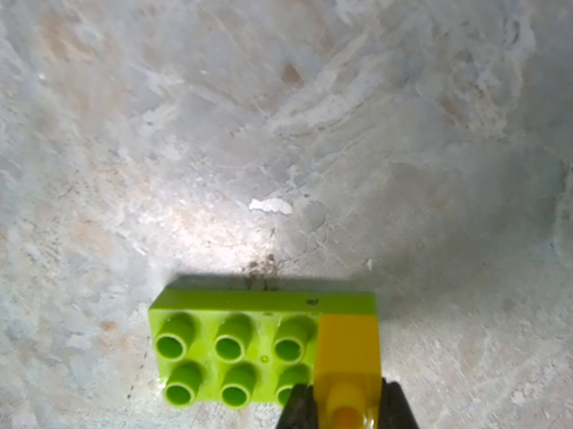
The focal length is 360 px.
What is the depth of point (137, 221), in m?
0.100
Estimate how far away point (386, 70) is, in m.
0.086
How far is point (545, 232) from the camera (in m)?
0.100
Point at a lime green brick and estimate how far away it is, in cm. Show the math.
Location: (235, 342)
Edges: (260, 401), (263, 291)
Apparent span = √((263 - 260)² + (401 - 291)²) = 110 px
Real span ≈ 3.2 cm
Distance = focal length × real span / apparent span = 360 × 3.2 / 110 = 10.5 cm
